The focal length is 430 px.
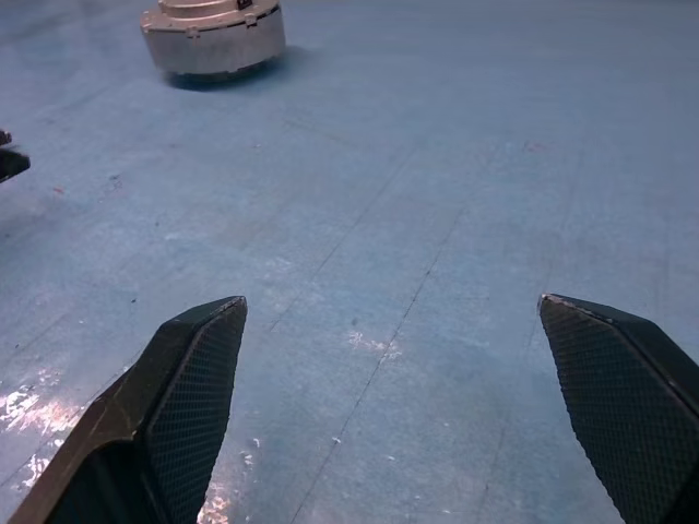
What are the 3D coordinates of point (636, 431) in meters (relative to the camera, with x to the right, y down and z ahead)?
(0.047, 0.027, 0.069)

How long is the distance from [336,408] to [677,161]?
7.97 inches

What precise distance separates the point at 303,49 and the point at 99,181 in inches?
8.03

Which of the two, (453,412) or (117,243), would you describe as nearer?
(453,412)

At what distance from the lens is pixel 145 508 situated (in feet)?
0.199

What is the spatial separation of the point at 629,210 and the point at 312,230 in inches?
5.25

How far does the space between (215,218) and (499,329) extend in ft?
0.418

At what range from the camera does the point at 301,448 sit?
117 mm

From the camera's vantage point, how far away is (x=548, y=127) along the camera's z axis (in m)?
0.232

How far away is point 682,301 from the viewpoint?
0.473ft

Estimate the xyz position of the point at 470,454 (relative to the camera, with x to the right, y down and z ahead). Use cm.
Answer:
(3.3, 5.1, 11.4)

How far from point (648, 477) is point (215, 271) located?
0.475ft

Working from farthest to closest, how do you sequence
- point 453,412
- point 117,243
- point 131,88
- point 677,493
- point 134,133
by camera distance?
point 131,88 > point 134,133 > point 117,243 > point 453,412 > point 677,493

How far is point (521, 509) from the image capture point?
0.105 m

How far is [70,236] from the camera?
18.6 cm

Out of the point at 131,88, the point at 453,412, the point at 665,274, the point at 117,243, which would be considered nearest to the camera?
the point at 453,412

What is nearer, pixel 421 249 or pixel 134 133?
pixel 421 249

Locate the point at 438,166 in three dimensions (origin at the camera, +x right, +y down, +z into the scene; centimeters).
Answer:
(4.5, -4.7, 20.7)

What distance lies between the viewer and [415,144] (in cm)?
22.4

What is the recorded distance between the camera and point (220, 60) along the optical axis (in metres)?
0.286

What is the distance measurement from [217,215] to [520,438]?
0.148 m

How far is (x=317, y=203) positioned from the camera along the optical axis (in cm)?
19.6

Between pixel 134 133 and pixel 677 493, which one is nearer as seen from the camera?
pixel 677 493
